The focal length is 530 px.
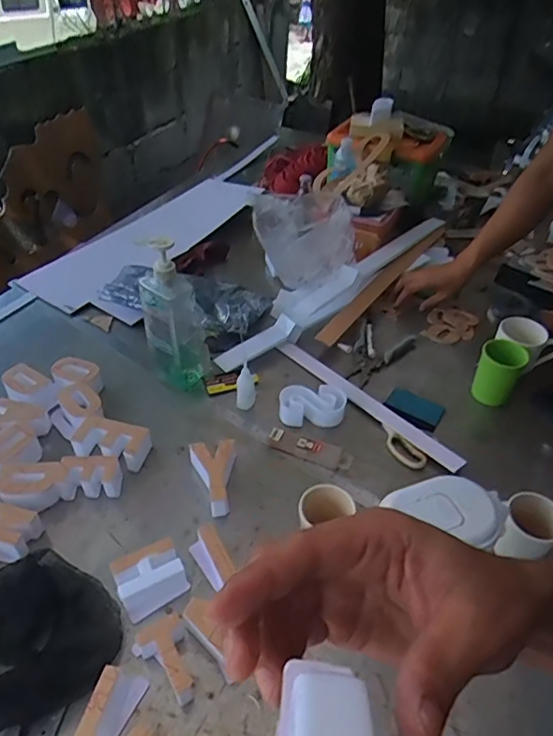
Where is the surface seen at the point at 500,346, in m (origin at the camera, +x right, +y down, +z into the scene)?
(0.392, -0.037, 0.931)

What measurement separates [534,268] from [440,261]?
0.225m

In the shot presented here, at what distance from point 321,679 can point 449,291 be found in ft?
3.665

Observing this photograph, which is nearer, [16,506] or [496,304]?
[16,506]

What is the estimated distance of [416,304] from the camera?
3.886ft

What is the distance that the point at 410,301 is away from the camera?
46.59 inches

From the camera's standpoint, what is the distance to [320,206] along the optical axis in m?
1.322

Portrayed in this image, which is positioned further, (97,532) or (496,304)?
(496,304)

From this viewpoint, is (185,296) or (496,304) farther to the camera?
(496,304)

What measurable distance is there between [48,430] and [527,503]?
750 mm

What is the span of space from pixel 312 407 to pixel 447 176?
1.184 m

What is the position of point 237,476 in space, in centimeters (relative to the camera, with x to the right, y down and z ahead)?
(-6.2, 17.4, 85.2)

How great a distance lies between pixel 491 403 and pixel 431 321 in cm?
27.3

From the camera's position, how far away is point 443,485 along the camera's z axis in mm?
615

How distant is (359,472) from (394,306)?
0.473 m

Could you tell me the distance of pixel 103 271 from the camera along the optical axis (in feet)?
4.064

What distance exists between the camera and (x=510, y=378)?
91.5 centimetres

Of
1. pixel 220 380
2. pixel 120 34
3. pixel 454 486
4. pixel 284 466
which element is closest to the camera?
pixel 454 486

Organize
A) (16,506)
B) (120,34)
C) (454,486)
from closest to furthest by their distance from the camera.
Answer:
(454,486)
(16,506)
(120,34)

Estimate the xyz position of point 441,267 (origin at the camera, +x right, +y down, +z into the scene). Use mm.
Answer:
(382, -233, 1225)

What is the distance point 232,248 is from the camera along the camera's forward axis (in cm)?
133.8

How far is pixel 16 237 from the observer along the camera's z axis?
208.8 centimetres

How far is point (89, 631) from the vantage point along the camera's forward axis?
646mm
